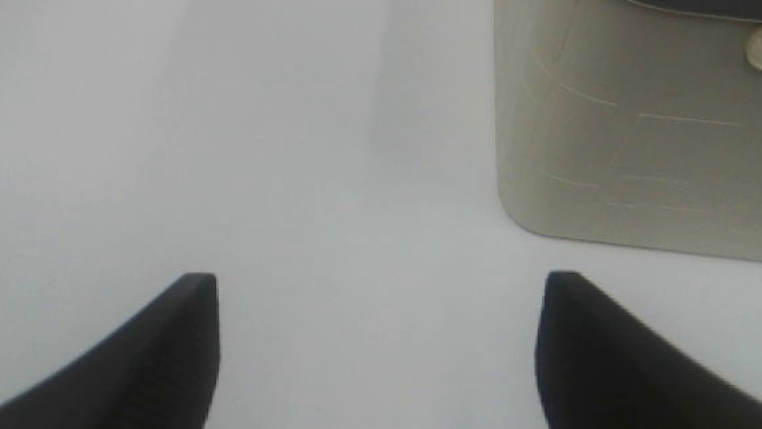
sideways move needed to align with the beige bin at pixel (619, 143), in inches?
right 4.9 in
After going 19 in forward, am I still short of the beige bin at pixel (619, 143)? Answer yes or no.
no
